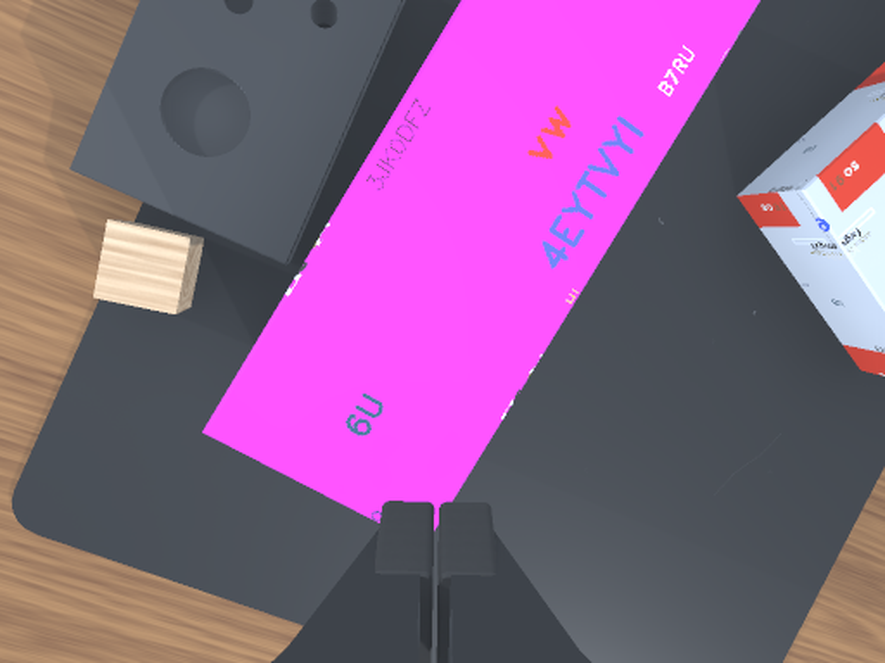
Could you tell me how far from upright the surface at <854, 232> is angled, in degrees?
90°
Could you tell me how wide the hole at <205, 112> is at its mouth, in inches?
1.0 in
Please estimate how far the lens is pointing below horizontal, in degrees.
77°
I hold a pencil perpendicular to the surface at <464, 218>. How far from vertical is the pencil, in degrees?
0°
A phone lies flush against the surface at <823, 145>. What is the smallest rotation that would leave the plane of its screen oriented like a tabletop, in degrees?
90°
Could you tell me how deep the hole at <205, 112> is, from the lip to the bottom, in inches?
0.2 in
